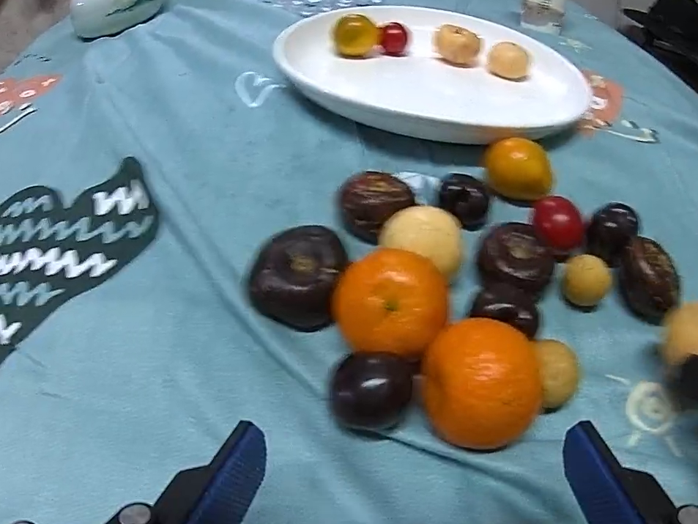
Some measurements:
To pick up the orange at <480, 370>, how wide is it across? Use cm.
4.0 cm
What's the depth of the pale yellow fruit at <427, 231> in this frame? Use cm.
19.0 cm
